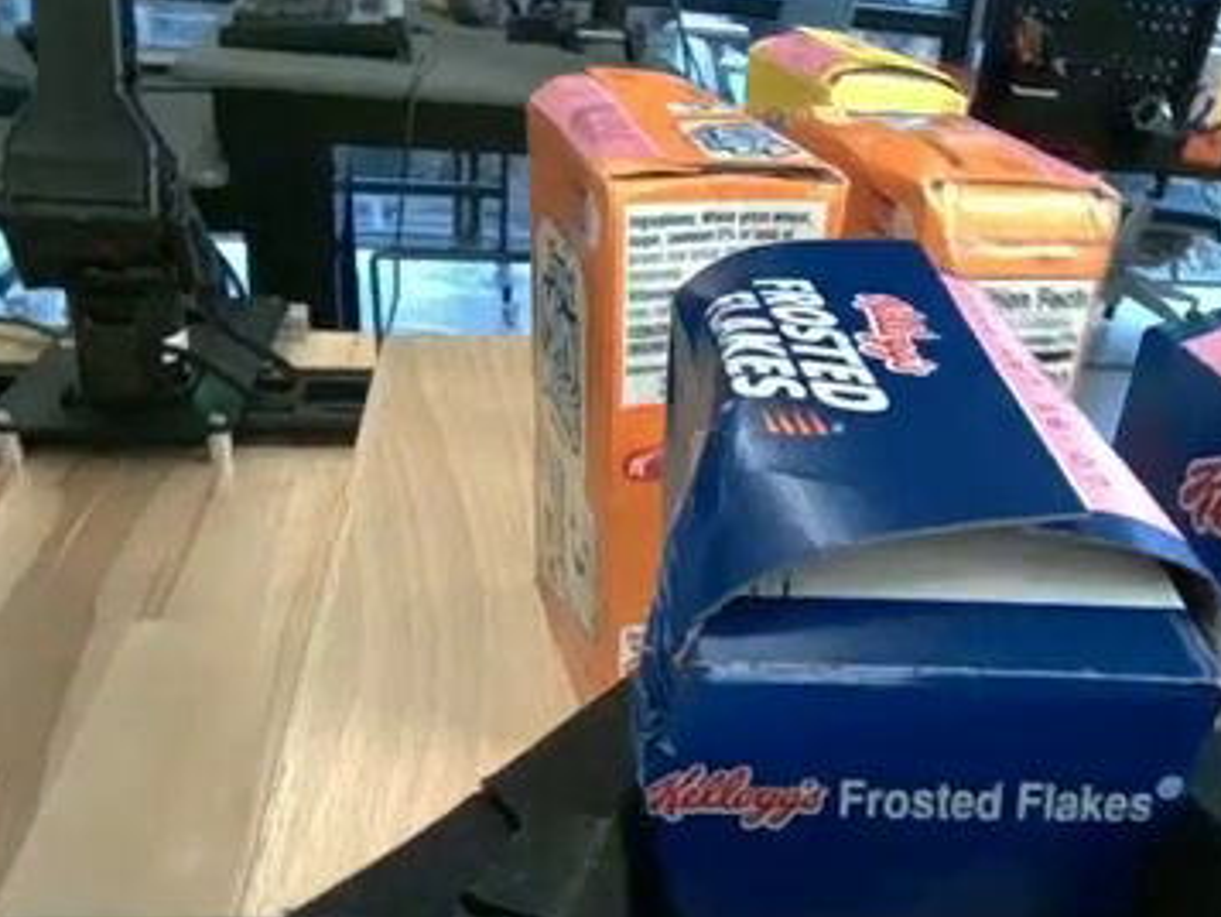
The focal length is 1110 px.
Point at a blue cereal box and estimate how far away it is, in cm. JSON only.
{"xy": [928, 675], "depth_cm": 6.7}
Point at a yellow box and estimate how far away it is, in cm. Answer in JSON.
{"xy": [812, 66], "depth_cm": 30.5}
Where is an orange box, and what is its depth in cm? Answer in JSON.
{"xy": [668, 186], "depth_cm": 18.0}
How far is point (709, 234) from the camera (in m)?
0.19
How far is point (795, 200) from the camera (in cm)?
19.0
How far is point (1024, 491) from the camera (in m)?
0.07
